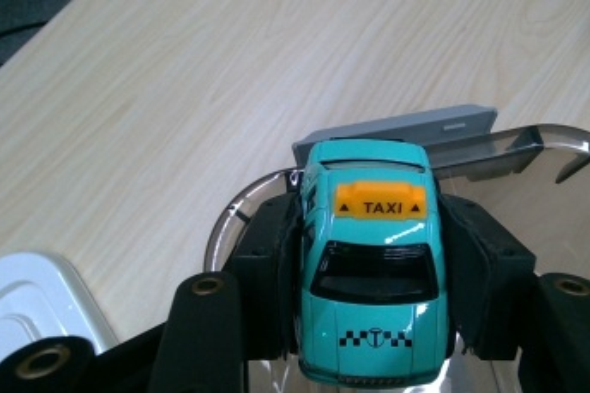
> Quick check: width of the toy taxi?
A. 3.4 cm B. 1.1 cm C. 5.9 cm D. 2.0 cm
A
> In the real world, how long is the toy taxi?
A. 6.6 cm B. 2.1 cm C. 3.8 cm
A
> Along the viewing direction, how far away is the toy taxi?
A. 4.4 cm B. 8.8 cm
B
